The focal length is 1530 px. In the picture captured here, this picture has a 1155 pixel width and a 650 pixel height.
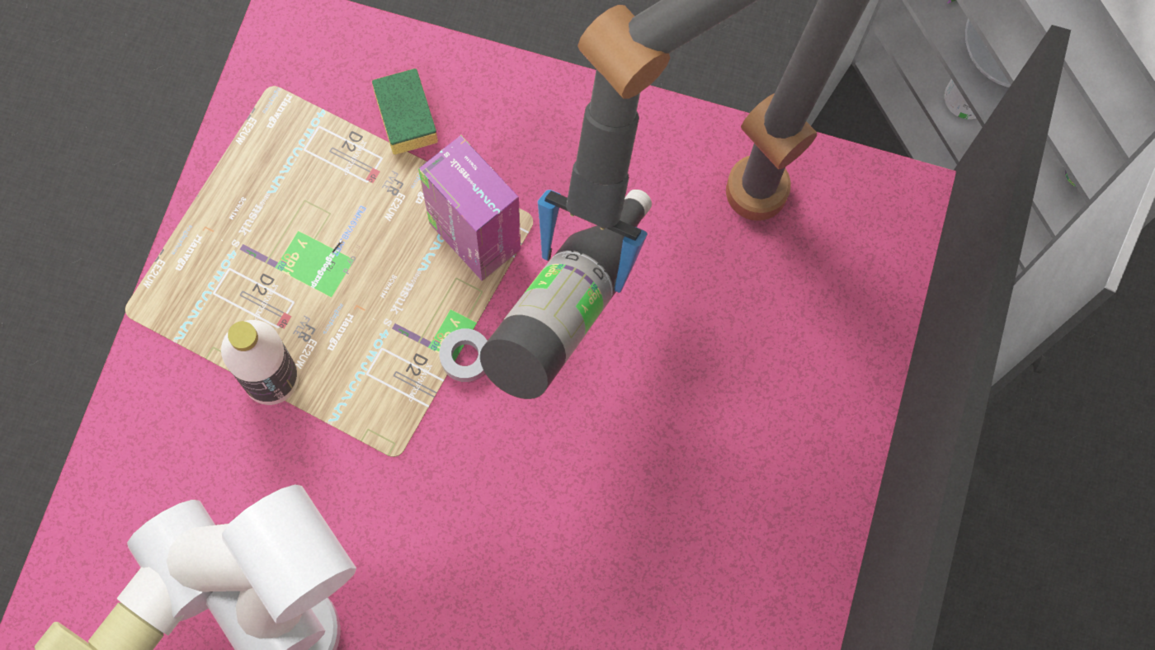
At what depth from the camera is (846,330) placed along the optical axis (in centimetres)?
182.4

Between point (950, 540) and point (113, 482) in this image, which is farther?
point (113, 482)

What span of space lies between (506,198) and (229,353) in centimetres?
34.4

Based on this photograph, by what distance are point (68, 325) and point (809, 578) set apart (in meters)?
1.466

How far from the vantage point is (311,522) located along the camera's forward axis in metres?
1.357

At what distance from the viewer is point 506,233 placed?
1.748 m

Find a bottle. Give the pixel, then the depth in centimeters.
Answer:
(558, 308), 152.2 centimeters

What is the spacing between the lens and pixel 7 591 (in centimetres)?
248.6

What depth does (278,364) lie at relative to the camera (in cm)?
167.2

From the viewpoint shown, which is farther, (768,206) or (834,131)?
(834,131)

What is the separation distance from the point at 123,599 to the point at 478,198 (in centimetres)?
55.8

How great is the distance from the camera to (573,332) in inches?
60.11

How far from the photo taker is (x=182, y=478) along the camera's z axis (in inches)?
69.09

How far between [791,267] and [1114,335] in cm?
105.7

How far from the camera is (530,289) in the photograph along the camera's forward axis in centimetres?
154.8

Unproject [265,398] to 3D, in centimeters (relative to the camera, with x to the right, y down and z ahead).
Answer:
(-35.8, 8.4, 174.7)

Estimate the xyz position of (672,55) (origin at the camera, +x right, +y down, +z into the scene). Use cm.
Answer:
(17.4, -49.2, 278.8)
